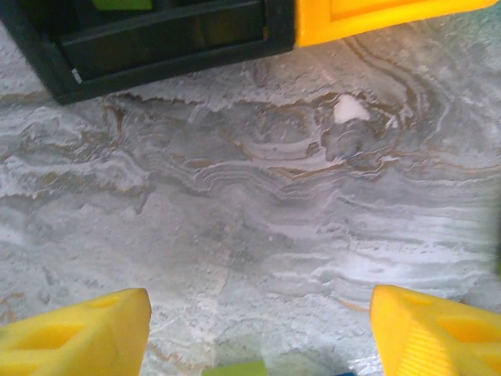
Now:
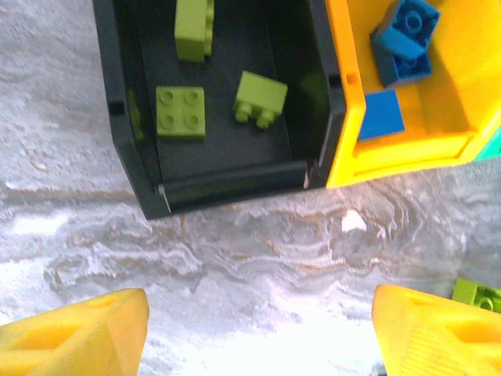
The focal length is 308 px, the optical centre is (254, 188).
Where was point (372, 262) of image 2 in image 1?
[384, 162]
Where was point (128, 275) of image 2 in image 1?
[52, 194]
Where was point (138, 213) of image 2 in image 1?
[63, 116]
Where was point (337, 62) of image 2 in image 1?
out of view
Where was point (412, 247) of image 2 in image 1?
[438, 138]
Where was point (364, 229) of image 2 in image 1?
[366, 118]
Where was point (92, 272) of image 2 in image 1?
[6, 194]
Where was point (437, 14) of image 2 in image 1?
out of view
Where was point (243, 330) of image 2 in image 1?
[210, 261]
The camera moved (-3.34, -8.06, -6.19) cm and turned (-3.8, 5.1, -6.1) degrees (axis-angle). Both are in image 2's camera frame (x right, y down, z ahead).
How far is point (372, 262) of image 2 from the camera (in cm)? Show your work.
In image 1: (384, 162)
Lens distortion: small
Without the rotation = (384, 162) rotated by (3.8, -5.1, 6.1) degrees = (357, 155)
Parallax in y = 155 - 262 = -107 px
Pixels from centre = 155 - 188 = -33 px
Depth = (focal length · move down - pixels from centre · move ahead) / parallax = (308 · (-8.06) - (-33) · (-6.19)) / (-107) = (-2482.48 - 204.27) / (-107) = -2686.75 / (-107) = 25.1 cm
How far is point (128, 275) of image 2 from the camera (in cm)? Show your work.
In image 1: (52, 194)
Lens distortion: small
Without the rotation = (52, 194) rotated by (3.8, -5.1, 6.1) degrees = (11, 149)
Parallax in y = 149 - 275 = -126 px
Pixels from centre = 149 - 188 = -39 px
Depth = (focal length · move down - pixels from centre · move ahead) / parallax = (308 · (-8.06) - (-39) · (-6.19)) / (-126) = (-2482.48 - 241.41) / (-126) = -2723.89 / (-126) = 21.6 cm
